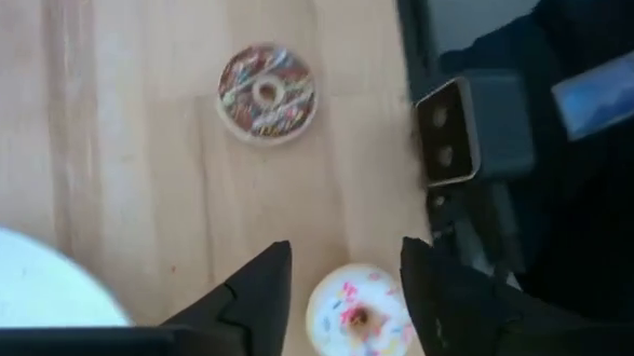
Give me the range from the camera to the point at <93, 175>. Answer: roughly 6.7 in
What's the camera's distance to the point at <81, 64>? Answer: roughly 6.9 in
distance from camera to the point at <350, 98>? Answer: roughly 7.6 in
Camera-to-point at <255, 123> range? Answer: roughly 6.6 in
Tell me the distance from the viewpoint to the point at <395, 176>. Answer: roughly 7.5 in
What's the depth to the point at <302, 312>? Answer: roughly 6.9 in
